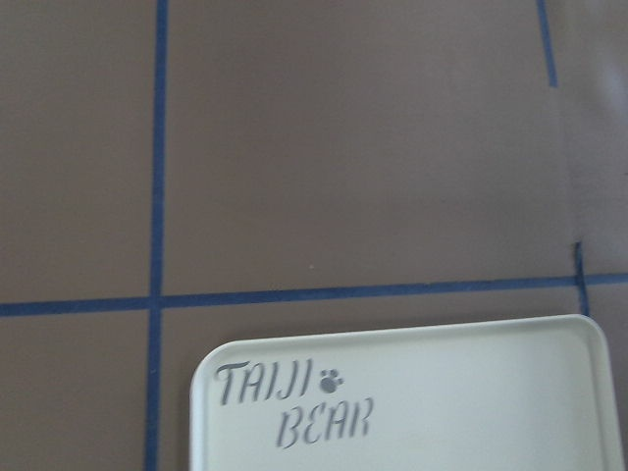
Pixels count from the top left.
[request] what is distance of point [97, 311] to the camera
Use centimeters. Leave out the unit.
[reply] 35.4
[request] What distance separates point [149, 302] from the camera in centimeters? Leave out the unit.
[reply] 36.3
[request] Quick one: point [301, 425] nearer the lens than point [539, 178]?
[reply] yes
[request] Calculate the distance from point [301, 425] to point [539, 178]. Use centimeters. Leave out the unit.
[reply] 33.3
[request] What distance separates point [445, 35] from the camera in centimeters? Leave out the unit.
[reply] 47.1
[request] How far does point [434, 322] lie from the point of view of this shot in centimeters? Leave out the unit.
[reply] 41.2
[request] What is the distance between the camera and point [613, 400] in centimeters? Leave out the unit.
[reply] 43.0
